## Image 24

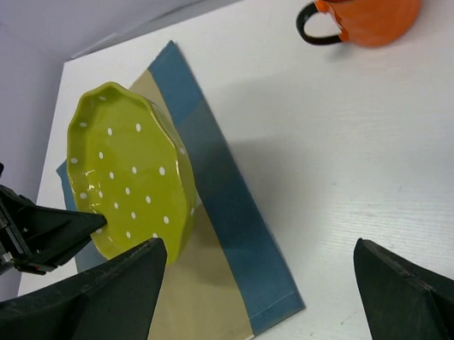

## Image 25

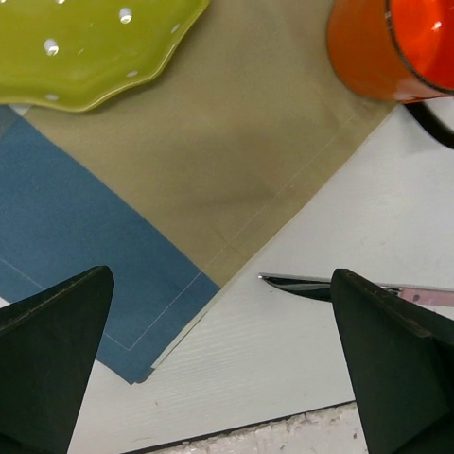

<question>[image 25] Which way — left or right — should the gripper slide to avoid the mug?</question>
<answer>left</answer>
